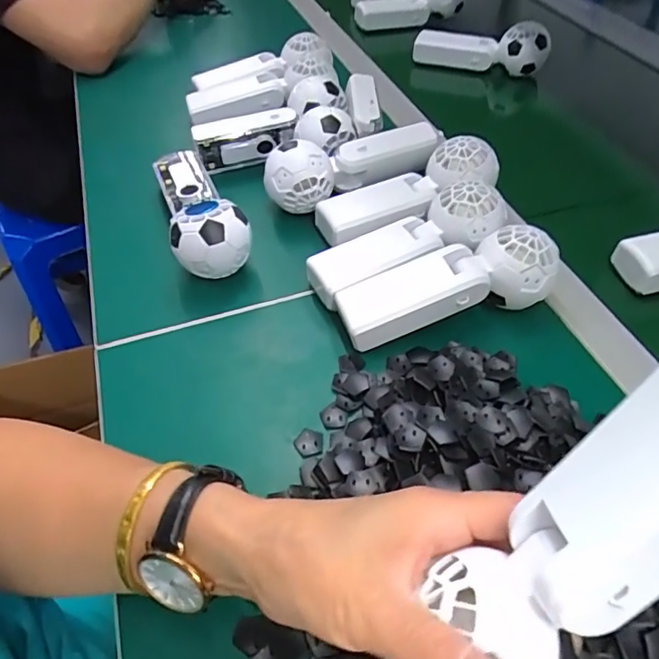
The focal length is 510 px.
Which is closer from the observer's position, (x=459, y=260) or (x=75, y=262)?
(x=459, y=260)

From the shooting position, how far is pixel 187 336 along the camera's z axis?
1.288 ft

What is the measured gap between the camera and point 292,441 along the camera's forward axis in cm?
33.3

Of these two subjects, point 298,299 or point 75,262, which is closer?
point 298,299

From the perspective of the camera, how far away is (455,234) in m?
0.41

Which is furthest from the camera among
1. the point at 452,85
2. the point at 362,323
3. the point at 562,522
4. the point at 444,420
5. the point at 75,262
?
the point at 75,262

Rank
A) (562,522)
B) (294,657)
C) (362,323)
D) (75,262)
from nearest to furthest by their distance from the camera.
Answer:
(562,522) < (294,657) < (362,323) < (75,262)

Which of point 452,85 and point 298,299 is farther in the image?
point 452,85

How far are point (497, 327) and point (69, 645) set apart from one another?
1.137 feet

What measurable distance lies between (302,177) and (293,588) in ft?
1.11

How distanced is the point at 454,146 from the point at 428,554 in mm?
367

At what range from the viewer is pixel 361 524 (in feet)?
0.65

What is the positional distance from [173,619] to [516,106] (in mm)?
722

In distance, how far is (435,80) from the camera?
73.0 centimetres

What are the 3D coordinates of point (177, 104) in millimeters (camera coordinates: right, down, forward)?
(-220, -327, 735)

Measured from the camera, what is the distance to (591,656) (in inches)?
9.70

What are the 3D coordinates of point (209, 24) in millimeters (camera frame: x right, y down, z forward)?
(-184, -471, 782)

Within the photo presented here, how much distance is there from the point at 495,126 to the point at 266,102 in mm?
340

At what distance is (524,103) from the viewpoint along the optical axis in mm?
700

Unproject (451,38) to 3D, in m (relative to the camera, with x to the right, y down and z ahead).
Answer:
(0.164, -0.394, 0.686)

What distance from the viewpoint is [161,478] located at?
9.41 inches

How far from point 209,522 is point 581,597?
0.463ft

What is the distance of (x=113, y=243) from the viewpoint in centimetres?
61.0
